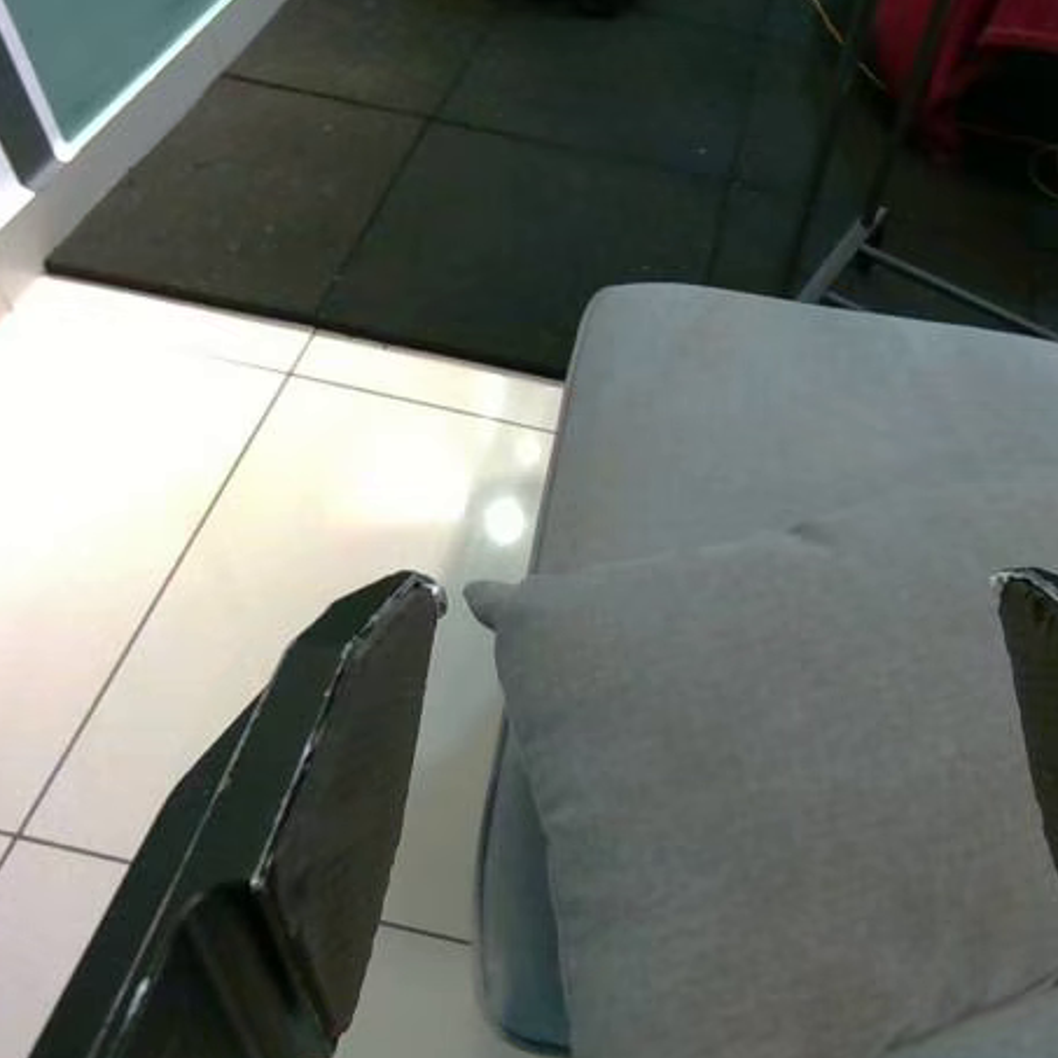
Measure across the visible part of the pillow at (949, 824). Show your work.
Real span ≈ 23.8 cm
Edges: (879, 500), (988, 1004)
Apparent span = √((988 - 879)² + (1004 - 500)²) = 516 px
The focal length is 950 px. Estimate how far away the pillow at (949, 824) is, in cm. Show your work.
Distance = focal length × real span / apparent span = 950 × 23.8 / 516 = 43.8 cm
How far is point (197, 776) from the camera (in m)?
0.075
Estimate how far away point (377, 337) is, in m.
1.118
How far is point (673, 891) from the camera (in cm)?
38.2
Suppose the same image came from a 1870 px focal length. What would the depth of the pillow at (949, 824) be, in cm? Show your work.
Distance = focal length × real span / apparent span = 1870 × 23.8 / 516 = 86.3 cm
